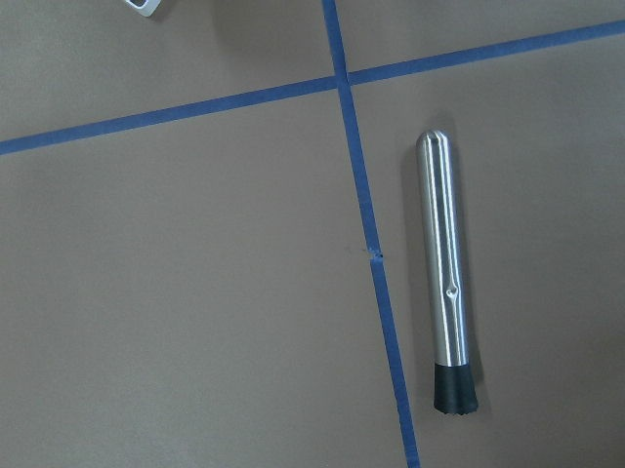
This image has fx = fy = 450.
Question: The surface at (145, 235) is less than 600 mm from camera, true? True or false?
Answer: True

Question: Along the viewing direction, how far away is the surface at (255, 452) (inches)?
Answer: About 14.3 in

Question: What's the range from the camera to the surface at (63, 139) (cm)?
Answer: About 34.9 cm

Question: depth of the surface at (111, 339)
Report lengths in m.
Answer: About 0.358 m

